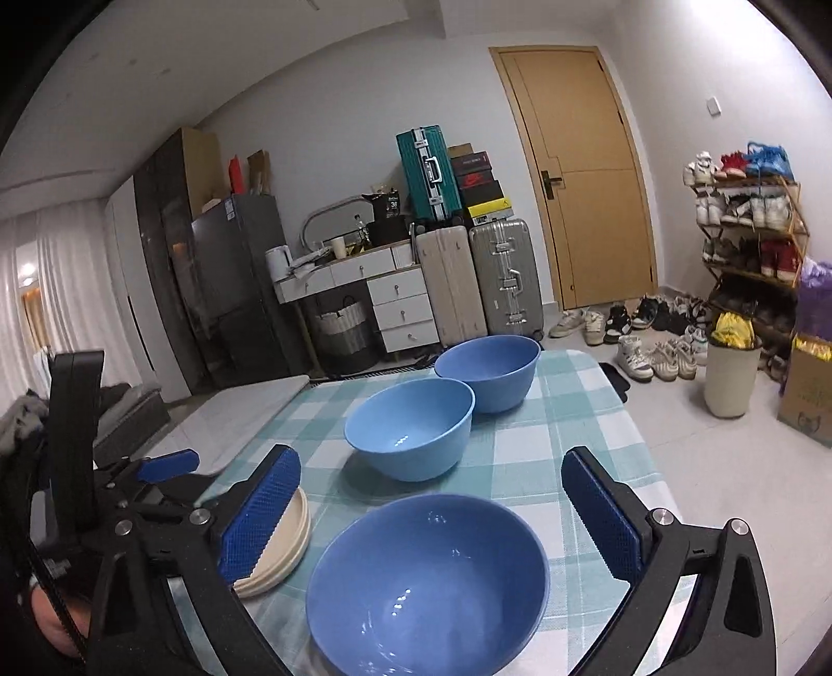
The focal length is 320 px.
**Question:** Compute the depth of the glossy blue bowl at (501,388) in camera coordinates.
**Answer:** 0.422 metres

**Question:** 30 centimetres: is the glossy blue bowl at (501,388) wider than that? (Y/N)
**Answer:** N

